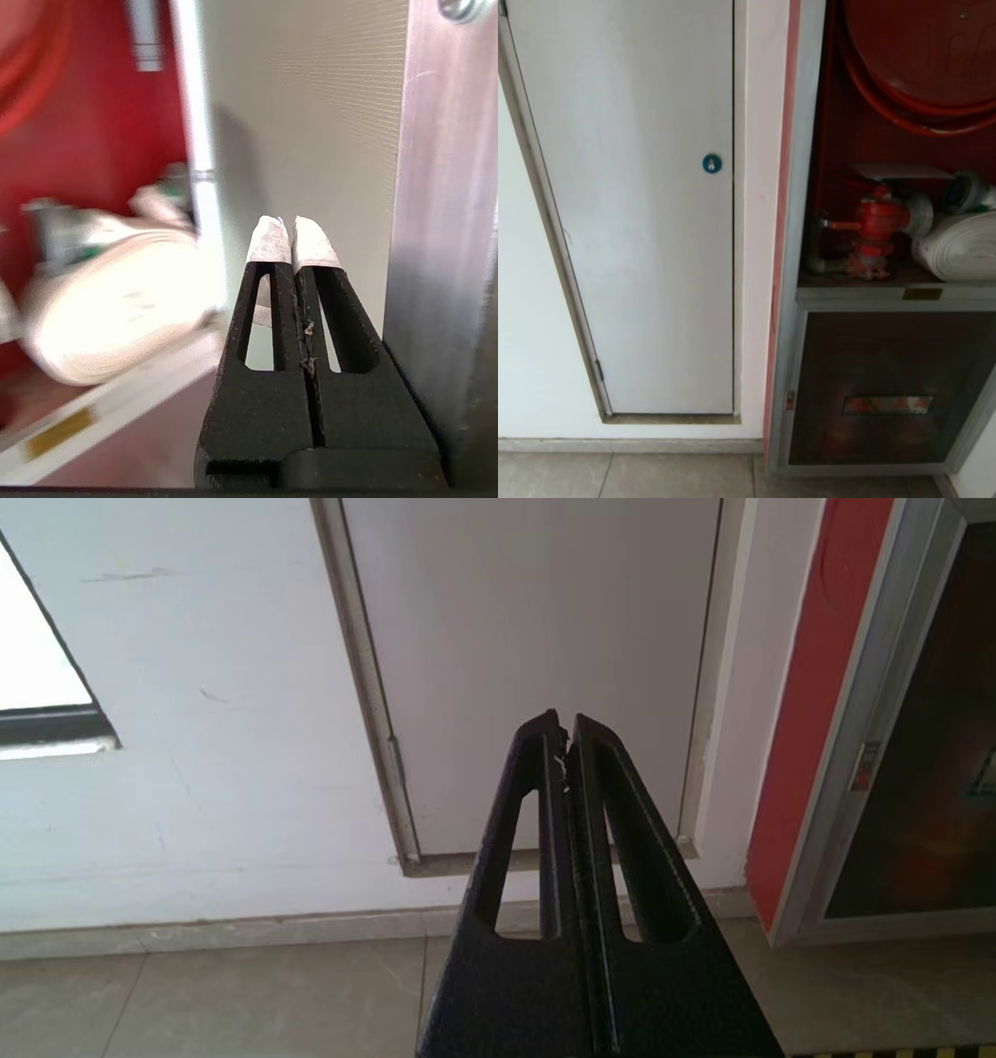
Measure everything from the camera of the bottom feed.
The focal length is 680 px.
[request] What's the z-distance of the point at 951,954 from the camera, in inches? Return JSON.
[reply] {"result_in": 51.9}
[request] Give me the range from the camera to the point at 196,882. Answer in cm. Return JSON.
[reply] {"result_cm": 139.4}
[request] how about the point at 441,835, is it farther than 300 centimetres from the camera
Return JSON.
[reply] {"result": false}
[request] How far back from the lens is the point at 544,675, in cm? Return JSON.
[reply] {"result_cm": 108.7}
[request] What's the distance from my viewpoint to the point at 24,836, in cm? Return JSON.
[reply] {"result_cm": 131.3}
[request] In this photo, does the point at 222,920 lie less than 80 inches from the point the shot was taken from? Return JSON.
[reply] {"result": true}
